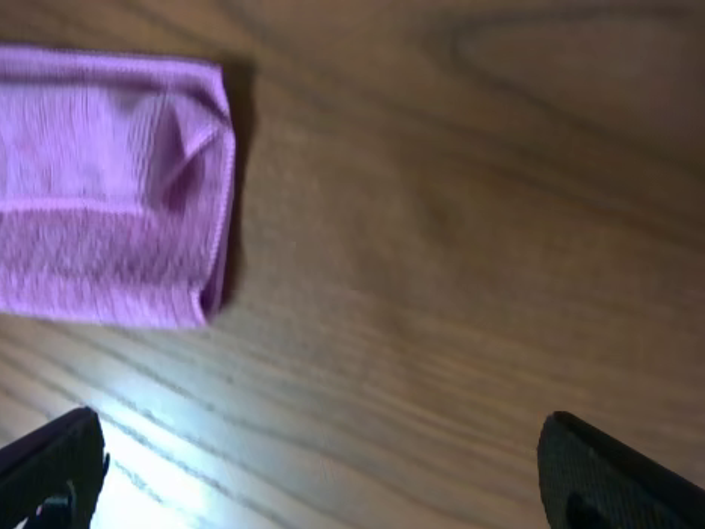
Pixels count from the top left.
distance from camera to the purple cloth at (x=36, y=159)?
Around 23.1 cm.
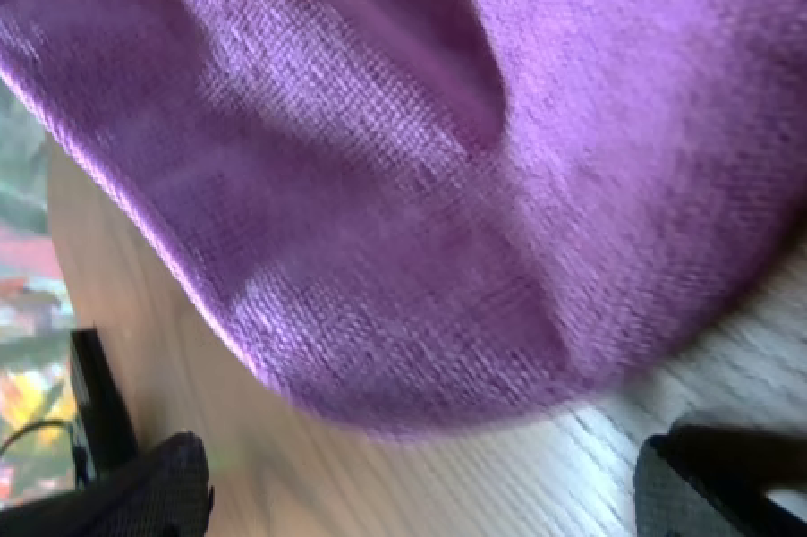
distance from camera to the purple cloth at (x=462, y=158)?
Around 11.2 cm.
